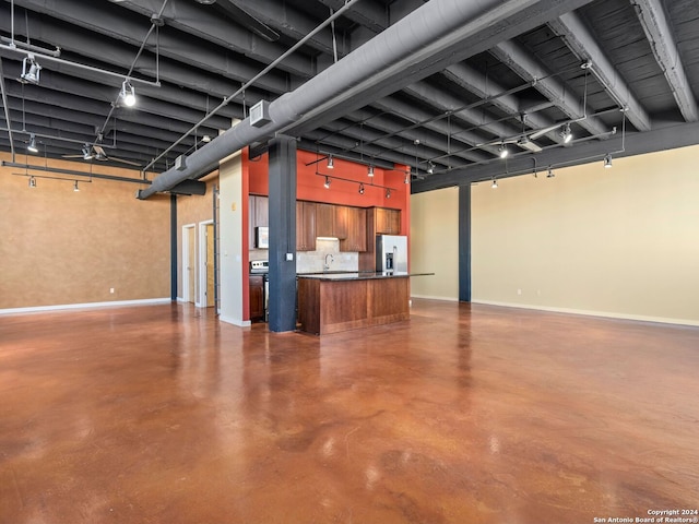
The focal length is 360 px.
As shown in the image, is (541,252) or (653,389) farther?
(541,252)

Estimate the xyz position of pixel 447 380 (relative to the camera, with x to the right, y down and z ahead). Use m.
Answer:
(1.03, 1.25, 3.75)

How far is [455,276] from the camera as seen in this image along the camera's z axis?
34.1ft

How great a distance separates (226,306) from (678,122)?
9.15 m

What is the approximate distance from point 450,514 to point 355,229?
749 cm

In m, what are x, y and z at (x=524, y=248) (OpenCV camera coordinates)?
(4.38, -0.34, 8.90)

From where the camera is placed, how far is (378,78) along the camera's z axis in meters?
3.28

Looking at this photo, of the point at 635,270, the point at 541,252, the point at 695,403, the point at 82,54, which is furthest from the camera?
the point at 541,252

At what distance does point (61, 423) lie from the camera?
2.83m

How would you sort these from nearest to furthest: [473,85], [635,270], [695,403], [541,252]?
[695,403] < [473,85] < [635,270] < [541,252]

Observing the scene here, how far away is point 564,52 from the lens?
4.39m

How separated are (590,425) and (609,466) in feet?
1.98

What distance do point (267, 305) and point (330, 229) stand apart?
2388 millimetres

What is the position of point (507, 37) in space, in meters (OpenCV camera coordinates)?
(1.49, -2.12, 3.36)

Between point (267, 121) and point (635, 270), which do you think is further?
point (635, 270)

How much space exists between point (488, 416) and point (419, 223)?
29.1 ft

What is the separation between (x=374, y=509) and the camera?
72.5 inches

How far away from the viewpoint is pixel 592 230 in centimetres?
777

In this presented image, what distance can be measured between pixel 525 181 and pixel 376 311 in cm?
538

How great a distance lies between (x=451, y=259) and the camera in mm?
10484

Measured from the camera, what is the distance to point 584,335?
5848 mm

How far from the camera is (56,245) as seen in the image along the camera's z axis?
28.2ft

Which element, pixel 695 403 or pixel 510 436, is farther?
pixel 695 403
